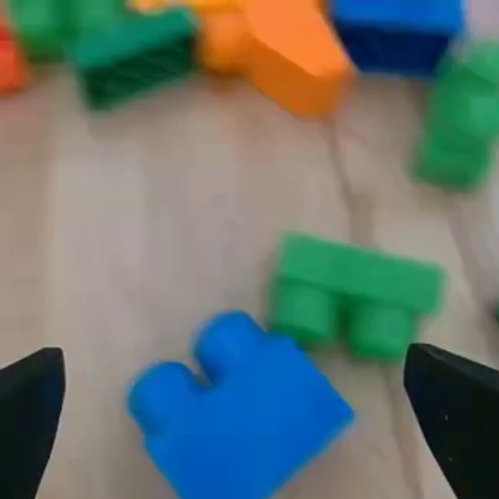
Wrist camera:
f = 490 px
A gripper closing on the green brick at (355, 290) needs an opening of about 59 mm.
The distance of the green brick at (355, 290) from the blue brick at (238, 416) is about 64 mm.
